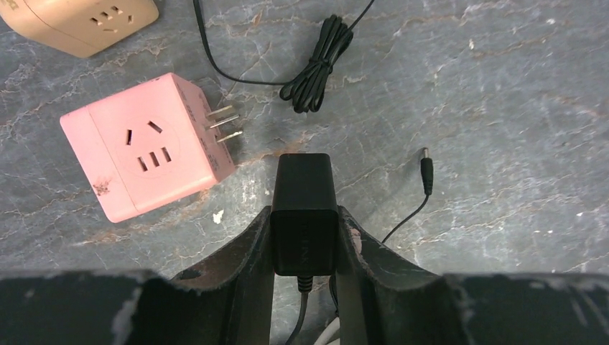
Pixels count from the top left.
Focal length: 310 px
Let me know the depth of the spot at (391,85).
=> About 21.4 centimetres.
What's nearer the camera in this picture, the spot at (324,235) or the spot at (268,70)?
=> The spot at (324,235).
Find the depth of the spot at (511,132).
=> About 22.4 centimetres.
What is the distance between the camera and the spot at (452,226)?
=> About 23.0 centimetres.
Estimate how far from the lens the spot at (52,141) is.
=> About 20.3 centimetres.
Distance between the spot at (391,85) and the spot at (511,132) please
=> About 9.6 centimetres.
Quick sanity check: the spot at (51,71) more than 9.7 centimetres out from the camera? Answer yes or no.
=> Yes.
